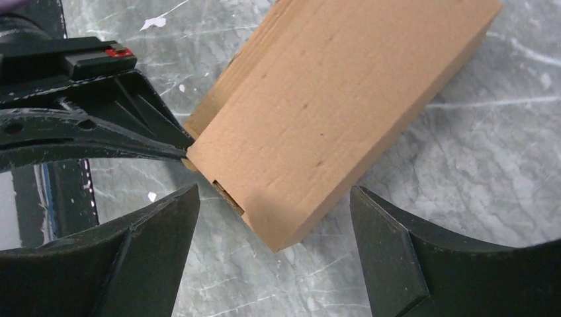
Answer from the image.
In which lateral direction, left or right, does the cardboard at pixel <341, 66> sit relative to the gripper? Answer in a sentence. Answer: Relative to the end effector, the cardboard at pixel <341, 66> falls on the right.
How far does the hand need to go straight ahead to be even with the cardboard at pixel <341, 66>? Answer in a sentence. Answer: Measured along the approach axis, the fingertips are short of the cardboard at pixel <341, 66> by 6.7 centimeters.
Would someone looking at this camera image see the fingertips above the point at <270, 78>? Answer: No.
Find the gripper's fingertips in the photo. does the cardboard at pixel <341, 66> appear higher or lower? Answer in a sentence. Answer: The cardboard at pixel <341, 66> is higher in the photo.
